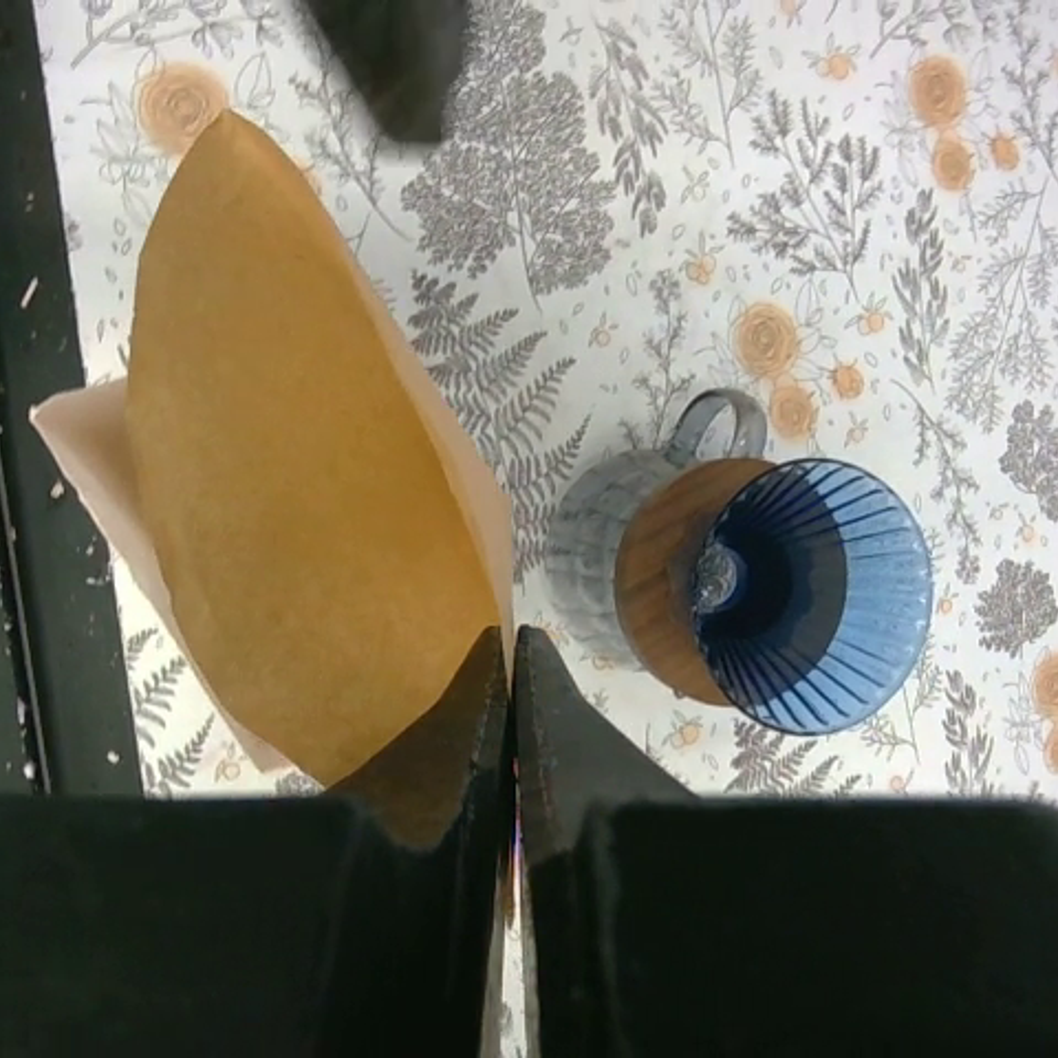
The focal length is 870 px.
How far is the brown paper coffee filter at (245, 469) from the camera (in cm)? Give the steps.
Real size: about 5.0 cm
Edges: (147, 531), (416, 362)
Size in the image = sqrt((416 - 147)^2 + (531 - 362)^2) = 318 px
Depth = focal length * real size / size in the image = 870 * 5.0 / 318 = 13.7 cm
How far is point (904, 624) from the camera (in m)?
0.311
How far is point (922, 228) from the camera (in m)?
0.487
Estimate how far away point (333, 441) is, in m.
0.132
